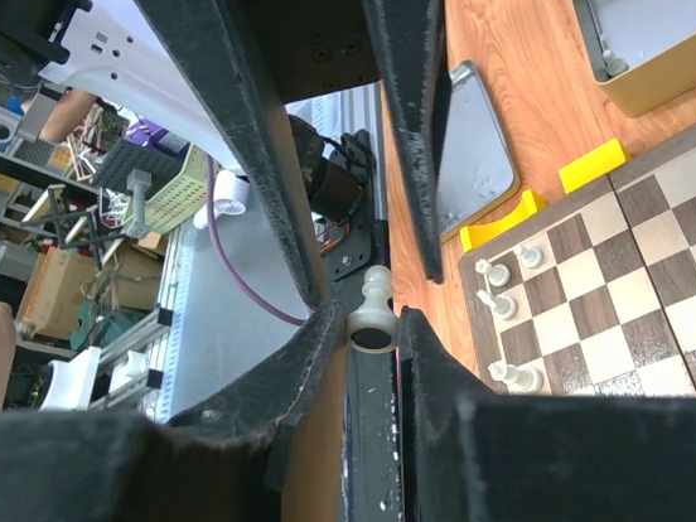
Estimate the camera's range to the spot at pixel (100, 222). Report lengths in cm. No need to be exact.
~353 cm
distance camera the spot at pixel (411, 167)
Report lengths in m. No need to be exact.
~0.14 m
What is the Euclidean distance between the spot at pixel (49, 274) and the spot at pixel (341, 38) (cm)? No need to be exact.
~367 cm
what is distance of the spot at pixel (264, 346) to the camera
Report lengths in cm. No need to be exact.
~71 cm
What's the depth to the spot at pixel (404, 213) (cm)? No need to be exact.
~59 cm
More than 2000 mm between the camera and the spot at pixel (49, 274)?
Yes
